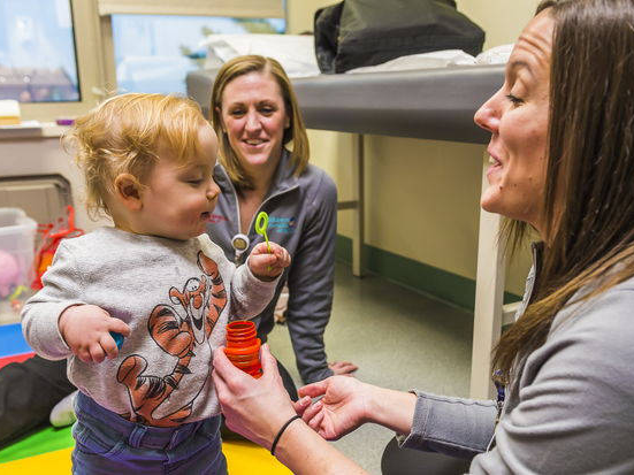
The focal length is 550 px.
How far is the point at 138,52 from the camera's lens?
2.84 metres

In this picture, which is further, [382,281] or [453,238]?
[382,281]

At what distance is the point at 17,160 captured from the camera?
7.90 ft

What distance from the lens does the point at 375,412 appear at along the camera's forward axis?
2.78ft

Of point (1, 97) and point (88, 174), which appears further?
point (1, 97)

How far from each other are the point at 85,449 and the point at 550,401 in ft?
2.11

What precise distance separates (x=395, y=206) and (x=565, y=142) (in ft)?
6.38

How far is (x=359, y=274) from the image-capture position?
2.65 meters

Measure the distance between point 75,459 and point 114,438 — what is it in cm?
11

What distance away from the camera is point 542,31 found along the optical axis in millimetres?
596

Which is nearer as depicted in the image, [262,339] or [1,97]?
[262,339]

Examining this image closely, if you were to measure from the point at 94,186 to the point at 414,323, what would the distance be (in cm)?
153

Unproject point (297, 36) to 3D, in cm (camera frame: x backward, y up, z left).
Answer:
(-238, 88, 9)

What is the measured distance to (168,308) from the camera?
2.46ft

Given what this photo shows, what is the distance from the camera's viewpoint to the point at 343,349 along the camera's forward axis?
189 centimetres

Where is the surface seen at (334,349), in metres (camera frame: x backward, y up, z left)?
(-1.88, -0.38, -0.06)

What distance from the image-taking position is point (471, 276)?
213 cm

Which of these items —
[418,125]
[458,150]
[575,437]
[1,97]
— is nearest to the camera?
[575,437]

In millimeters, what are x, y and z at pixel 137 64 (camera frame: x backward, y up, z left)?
(-2857, 906, 943)

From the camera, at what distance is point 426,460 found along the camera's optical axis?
3.30 feet

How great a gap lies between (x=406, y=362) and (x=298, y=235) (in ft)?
1.99

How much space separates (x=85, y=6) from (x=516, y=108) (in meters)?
2.61

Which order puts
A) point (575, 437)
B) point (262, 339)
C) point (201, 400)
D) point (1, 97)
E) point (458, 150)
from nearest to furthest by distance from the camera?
1. point (575, 437)
2. point (201, 400)
3. point (262, 339)
4. point (458, 150)
5. point (1, 97)
